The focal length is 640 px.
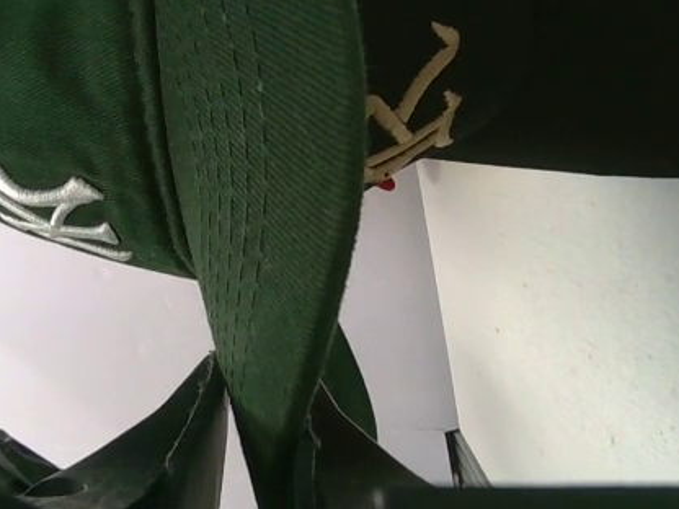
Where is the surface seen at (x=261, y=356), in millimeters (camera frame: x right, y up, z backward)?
(-12, -16, -99)

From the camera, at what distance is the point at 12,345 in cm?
82.1

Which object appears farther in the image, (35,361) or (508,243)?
(35,361)

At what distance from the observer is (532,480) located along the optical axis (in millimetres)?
503

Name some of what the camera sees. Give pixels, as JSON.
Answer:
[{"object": "black hat", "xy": [580, 26]}]

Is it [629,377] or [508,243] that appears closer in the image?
[629,377]

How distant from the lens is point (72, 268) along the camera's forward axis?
809mm

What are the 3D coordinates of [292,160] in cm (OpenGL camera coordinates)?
(-0.6, 1.2, -8.4)

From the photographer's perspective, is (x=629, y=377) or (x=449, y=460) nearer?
(x=629, y=377)

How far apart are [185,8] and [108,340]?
806mm

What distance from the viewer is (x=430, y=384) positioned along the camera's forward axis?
0.87 meters

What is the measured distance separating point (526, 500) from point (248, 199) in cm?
6.7

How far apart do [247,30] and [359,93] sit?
1.9 centimetres

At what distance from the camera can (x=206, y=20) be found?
0.294 feet

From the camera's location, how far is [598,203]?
30.0 cm

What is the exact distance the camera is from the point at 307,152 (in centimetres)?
8.2

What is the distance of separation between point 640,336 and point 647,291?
0.078 feet

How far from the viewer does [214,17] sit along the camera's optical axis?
0.09 meters
